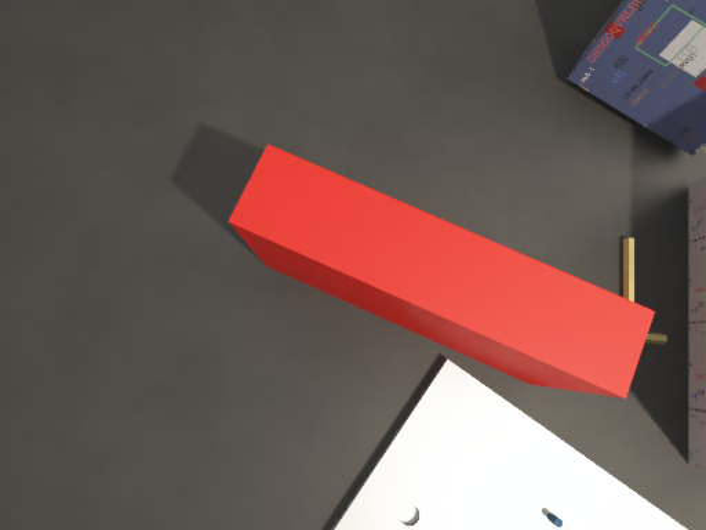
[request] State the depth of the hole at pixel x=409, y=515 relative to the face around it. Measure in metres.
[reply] 0.005
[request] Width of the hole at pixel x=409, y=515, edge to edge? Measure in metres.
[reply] 0.012
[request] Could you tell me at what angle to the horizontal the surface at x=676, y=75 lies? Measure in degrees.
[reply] 75
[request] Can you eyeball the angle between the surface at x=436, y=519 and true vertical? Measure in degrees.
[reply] 90
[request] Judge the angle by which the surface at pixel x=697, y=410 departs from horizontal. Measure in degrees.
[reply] 90
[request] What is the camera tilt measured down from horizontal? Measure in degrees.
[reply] 80
